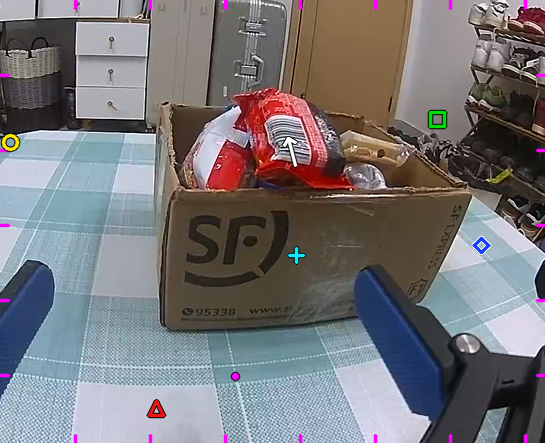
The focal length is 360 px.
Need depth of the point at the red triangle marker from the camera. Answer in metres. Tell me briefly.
Roughly 0.176 m from the viewpoint.
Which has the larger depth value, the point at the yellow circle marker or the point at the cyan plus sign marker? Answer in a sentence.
That's the point at the yellow circle marker.
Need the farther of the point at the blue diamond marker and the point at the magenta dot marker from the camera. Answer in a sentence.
The point at the blue diamond marker is deeper.
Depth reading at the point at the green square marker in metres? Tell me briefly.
Estimated at 2.327 m.
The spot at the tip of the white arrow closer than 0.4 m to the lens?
yes
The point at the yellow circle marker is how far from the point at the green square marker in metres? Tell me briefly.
Roughly 2.546 m.
